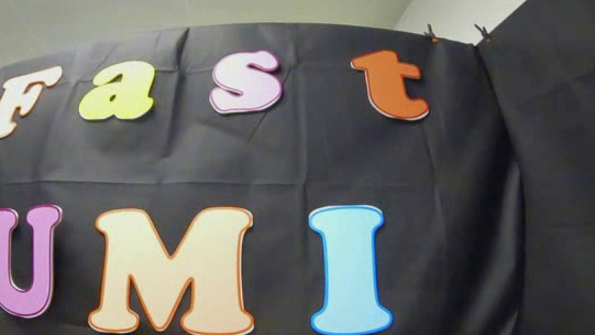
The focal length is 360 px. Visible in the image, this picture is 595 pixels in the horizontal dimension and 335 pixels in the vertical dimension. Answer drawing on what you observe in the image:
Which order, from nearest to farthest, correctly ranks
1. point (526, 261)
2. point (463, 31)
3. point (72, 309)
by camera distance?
point (72, 309), point (526, 261), point (463, 31)

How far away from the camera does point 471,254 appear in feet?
2.378

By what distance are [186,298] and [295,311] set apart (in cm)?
23.3

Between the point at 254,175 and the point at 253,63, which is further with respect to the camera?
the point at 253,63

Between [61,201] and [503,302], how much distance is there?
1.117m

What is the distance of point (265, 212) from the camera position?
30.11 inches

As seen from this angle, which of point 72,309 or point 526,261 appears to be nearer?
point 72,309

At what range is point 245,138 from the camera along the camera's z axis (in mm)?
858

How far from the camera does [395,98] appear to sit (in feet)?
3.017

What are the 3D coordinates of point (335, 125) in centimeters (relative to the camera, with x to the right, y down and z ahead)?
(9.7, -12.3, 87.8)

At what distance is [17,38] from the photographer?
201.4cm

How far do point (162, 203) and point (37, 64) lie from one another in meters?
0.877

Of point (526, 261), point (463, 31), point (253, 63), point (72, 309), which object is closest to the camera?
point (72, 309)

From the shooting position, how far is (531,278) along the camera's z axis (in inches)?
27.06

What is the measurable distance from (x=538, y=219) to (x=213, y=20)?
7.915 ft

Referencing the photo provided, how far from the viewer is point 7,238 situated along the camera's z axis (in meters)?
0.654

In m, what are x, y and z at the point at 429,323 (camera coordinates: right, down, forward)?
(0.298, 0.352, 0.648)

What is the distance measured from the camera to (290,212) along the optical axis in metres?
0.768

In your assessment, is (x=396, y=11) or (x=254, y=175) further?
(x=396, y=11)

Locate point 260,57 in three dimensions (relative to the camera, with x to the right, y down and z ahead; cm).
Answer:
(-9.4, -36.4, 97.4)

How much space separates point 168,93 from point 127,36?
39.2 centimetres

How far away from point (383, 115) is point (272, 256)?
49.6 centimetres

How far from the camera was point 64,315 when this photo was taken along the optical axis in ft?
1.952
